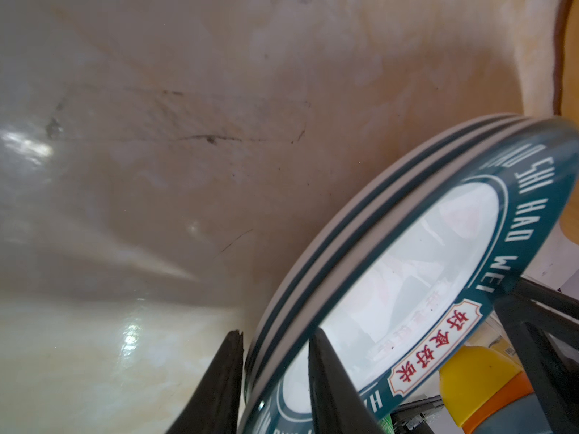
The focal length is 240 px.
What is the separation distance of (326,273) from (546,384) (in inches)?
7.01

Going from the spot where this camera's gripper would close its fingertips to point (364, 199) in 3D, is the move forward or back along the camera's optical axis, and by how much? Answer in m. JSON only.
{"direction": "back", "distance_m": 0.017}

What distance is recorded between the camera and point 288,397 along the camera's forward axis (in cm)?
12.5

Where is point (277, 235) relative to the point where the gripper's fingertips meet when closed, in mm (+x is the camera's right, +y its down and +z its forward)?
(2, -40, 6)

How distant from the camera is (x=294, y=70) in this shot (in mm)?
71

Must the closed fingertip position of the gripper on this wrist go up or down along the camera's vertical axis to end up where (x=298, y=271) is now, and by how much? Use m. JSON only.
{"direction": "up", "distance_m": 0.030}

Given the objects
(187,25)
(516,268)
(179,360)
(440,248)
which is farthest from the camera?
(516,268)

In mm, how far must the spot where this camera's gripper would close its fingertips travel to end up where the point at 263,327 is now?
13

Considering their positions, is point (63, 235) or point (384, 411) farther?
point (384, 411)

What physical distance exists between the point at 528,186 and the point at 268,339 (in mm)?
138

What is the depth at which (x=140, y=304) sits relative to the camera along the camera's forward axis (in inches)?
3.41

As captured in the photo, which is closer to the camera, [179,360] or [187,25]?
[187,25]

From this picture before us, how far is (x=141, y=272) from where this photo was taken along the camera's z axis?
0.080 meters

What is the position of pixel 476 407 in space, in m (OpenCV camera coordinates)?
(0.222, 0.213, 0.316)

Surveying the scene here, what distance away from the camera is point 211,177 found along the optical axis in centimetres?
7.5

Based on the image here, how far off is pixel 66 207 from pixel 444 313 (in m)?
0.233

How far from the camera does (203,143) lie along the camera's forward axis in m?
0.069

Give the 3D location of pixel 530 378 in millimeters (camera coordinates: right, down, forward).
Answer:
(147, 93, 164)

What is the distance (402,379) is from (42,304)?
227 mm

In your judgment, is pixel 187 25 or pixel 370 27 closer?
pixel 187 25

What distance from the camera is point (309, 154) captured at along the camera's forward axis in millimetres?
88

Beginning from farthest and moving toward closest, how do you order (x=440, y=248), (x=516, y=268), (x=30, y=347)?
(x=516, y=268) > (x=440, y=248) > (x=30, y=347)

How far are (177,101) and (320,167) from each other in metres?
0.054

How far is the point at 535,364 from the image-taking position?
0.527ft

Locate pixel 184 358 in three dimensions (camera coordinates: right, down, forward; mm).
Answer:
(-49, 61, 113)

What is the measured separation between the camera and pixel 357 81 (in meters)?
0.083
